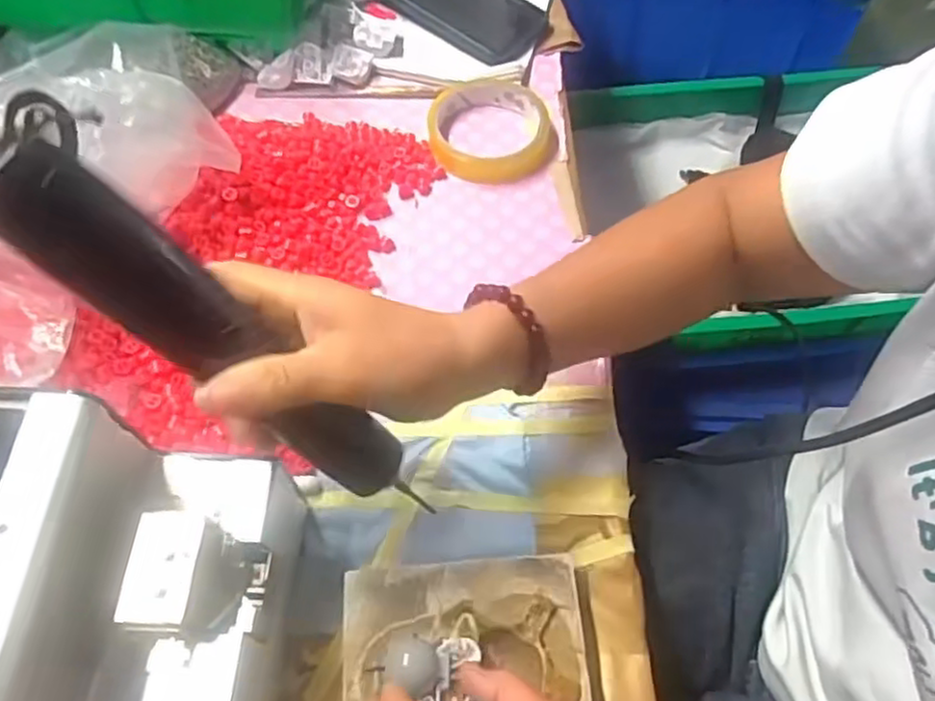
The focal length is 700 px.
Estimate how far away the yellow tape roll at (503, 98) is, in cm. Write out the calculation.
Edges: (427, 131), (557, 132)
Physical size ≈ 9.6 cm
Size in the image = √((557 − 427)² + (132 − 131)²) = 130 px
Depth = focal length × physical size / size in the image = 700 × 9.6 / 130 = 51.7 cm
